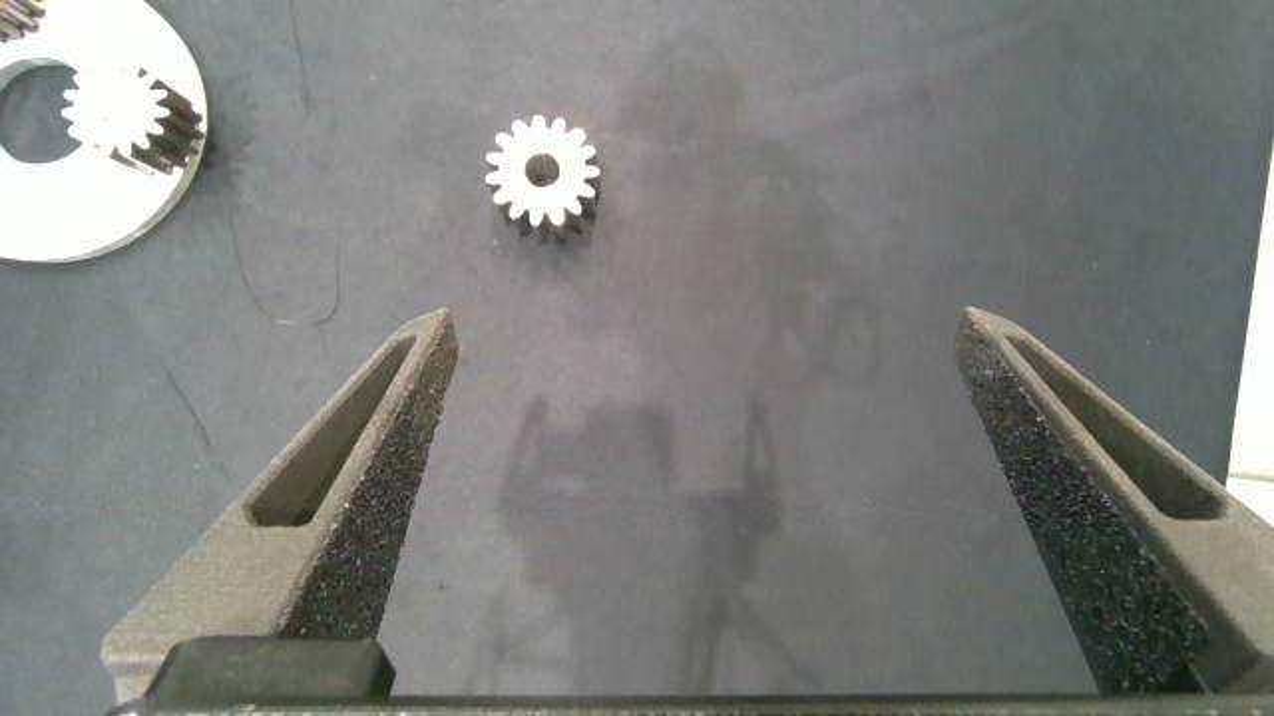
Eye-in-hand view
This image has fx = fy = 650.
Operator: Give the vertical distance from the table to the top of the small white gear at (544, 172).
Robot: It reaches 31mm.
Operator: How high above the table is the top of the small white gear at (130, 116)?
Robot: Its top is 36mm up.
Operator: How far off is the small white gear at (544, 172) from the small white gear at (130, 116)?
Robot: ~174mm
